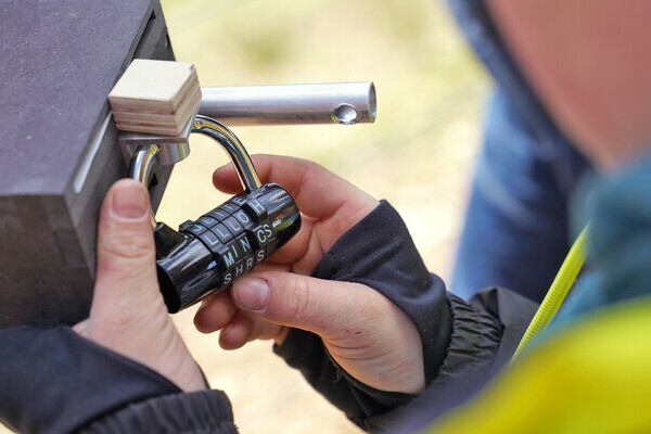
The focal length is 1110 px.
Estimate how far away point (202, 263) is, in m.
0.424
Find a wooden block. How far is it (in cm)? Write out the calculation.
Pixel: (155, 97)
Edges: (112, 109), (199, 85)
Size in pixels = √((199 - 112)² + (109 - 85)²) = 90 px
Physical size ≈ 3.3 cm
Distance from the camera = focal length · physical size / size in pixels = 1110 · 3.3 / 90 = 40.7 cm
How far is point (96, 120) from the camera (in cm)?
39.6
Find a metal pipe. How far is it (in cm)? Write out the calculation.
Pixel: (290, 103)
Edges: (199, 107), (374, 103)
Size in pixels = √((374 - 199)² + (107 - 103)²) = 175 px
Physical size ≈ 7.4 cm
Distance from the camera = focal length · physical size / size in pixels = 1110 · 7.4 / 175 = 46.9 cm
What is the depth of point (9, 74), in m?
0.425
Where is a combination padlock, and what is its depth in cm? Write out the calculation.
Pixel: (219, 228)
Edges: (171, 310), (252, 163)
Size in pixels = √((252 - 171)² + (310 - 163)²) = 168 px
Physical size ≈ 6.6 cm
Distance from the camera = focal length · physical size / size in pixels = 1110 · 6.6 / 168 = 43.6 cm
